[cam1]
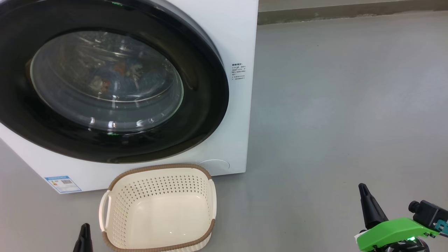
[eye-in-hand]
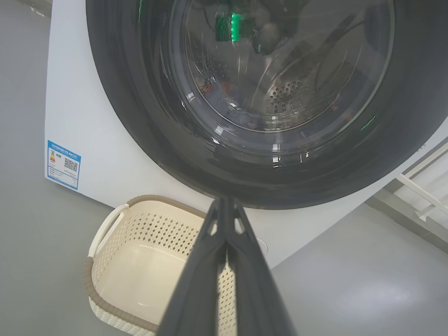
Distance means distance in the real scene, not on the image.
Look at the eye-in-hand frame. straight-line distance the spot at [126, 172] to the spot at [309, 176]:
354mm
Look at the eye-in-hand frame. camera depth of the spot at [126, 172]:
466mm
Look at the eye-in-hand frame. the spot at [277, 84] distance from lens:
340mm
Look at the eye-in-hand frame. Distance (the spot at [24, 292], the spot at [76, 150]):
261mm
